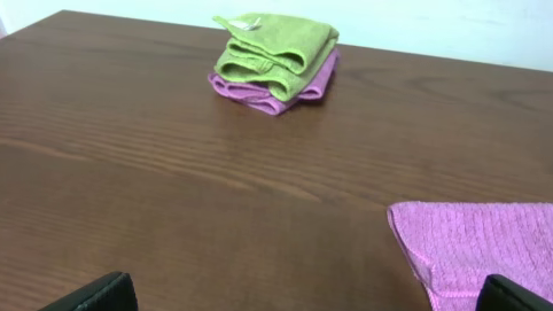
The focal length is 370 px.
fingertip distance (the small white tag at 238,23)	0.412 m.
